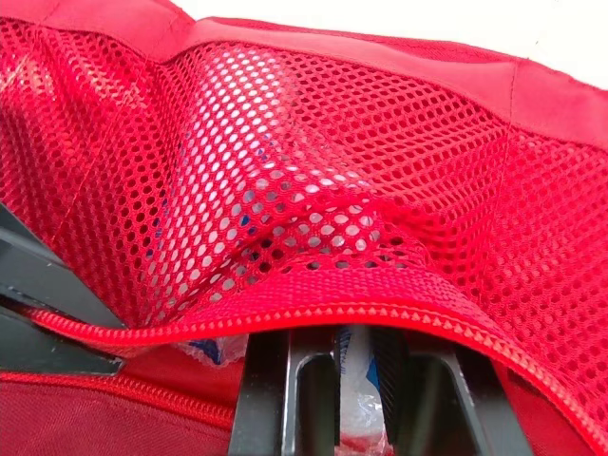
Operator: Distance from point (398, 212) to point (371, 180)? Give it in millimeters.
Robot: 10
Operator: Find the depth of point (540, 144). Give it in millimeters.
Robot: 120
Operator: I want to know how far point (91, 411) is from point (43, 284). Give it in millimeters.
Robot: 43
